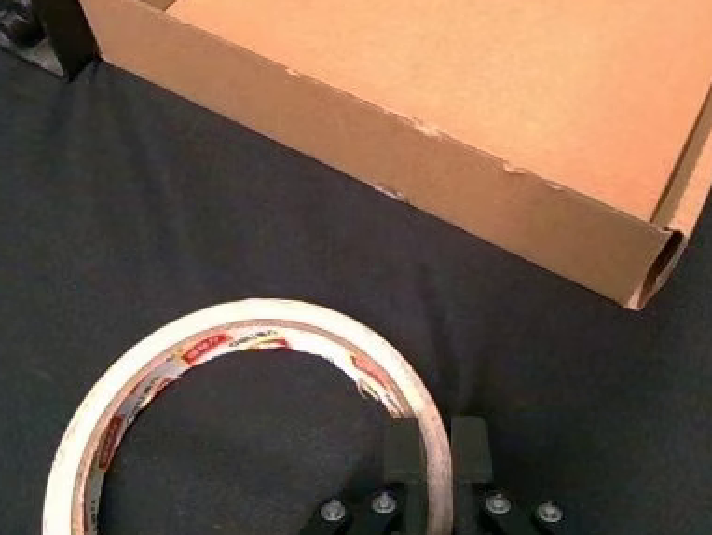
Q1. distance camera point 515,325
A1. ~20.1 cm.

Q2. Which is nearer to us in this shot, point 705,284 or point 492,47?
A2. Point 705,284.

Q3. Depth to point 187,399, please.
A3. ~19.5 cm.

Q4. Along the viewing direction, how far away is point 645,131?
A4. ~23.4 cm.

Q5. I want the depth gap: how far behind point 608,534 is point 610,36?
A5. ~8.4 cm.

